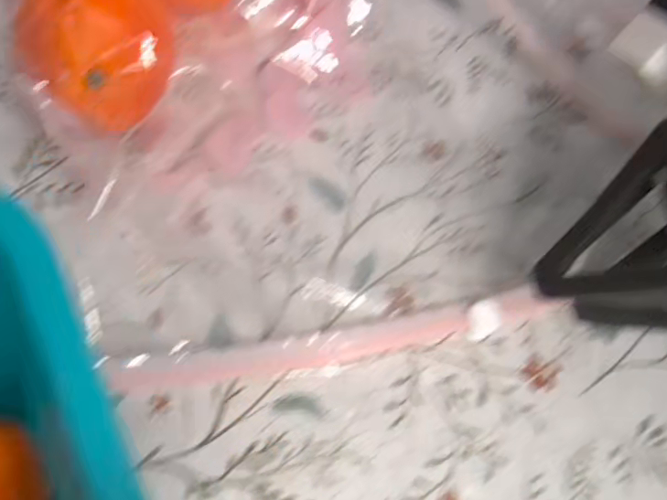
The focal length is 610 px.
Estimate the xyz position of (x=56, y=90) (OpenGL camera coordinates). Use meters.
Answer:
(-0.117, 0.061, -0.264)

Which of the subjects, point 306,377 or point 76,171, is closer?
point 306,377

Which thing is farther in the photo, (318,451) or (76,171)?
(76,171)

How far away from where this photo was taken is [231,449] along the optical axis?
252mm

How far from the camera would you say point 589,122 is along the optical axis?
0.389 metres

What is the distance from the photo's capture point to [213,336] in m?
0.274

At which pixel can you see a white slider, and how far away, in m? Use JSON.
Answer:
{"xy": [484, 315], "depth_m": 0.310}

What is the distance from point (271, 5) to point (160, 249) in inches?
6.12

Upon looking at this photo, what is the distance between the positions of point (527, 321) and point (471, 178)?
0.262ft

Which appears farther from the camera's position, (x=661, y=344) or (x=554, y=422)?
(x=661, y=344)

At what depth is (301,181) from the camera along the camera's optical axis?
0.325m

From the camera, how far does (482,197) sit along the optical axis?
345mm

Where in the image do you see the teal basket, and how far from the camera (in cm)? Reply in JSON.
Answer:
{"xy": [10, 223], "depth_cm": 16.6}

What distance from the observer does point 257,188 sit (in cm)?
31.8

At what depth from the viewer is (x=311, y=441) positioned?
26.1cm

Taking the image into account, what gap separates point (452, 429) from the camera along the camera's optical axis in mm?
278

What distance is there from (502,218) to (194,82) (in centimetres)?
17.6

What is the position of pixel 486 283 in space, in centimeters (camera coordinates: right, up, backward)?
(7.6, -1.8, -32.0)

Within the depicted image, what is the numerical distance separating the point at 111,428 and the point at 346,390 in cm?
14.5
